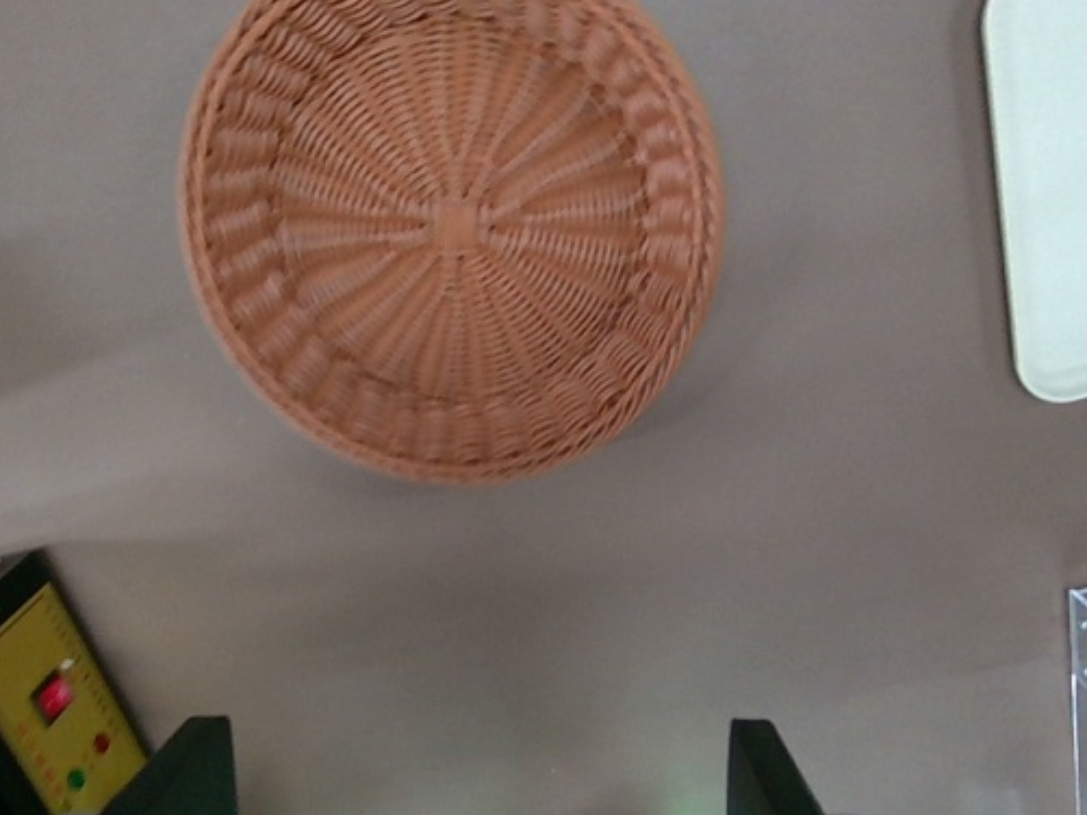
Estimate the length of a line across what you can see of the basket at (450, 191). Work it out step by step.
Physical size ≈ 28.6 cm
Edges: (181, 207), (721, 207)
Size in the image = 721 - 181 = 540 px
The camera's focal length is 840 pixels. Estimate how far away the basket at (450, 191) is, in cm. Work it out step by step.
Depth = focal length · physical size / size in the image = 840 · 28.6 / 540 = 44.5 cm
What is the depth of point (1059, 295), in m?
0.521
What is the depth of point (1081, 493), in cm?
57.3
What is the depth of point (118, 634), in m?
0.612
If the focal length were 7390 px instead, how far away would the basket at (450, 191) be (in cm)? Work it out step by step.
Depth = focal length · physical size / size in the image = 7390 · 28.6 / 540 = 391.4 cm
